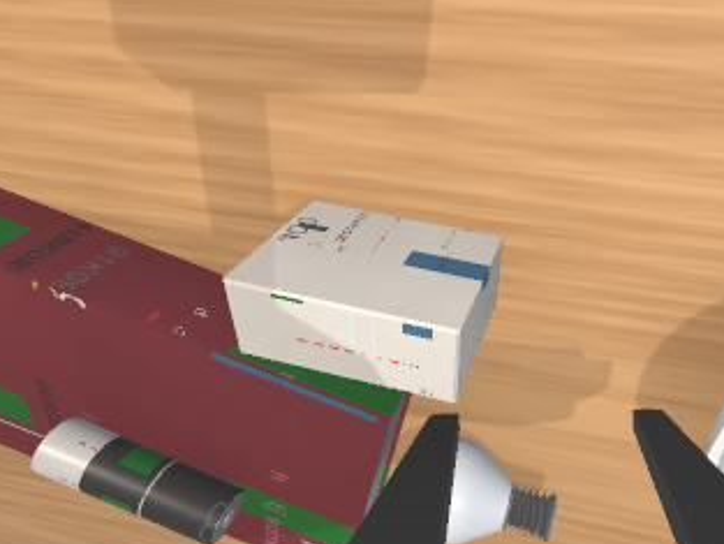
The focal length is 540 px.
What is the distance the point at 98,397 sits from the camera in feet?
0.781

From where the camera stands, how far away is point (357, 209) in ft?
0.569

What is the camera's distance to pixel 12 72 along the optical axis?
205 mm

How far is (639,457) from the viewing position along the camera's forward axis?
181 mm

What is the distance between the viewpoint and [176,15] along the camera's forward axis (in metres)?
0.165

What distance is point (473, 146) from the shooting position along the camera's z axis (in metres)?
0.145

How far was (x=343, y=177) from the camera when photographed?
170 millimetres

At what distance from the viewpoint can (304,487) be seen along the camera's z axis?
0.219 metres

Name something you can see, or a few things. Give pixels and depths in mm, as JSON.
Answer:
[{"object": "box", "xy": [368, 297], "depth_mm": 137}, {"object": "book", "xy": [146, 366], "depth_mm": 213}, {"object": "battery", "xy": [139, 480], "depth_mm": 229}, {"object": "bulb", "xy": [491, 501], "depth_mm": 189}]
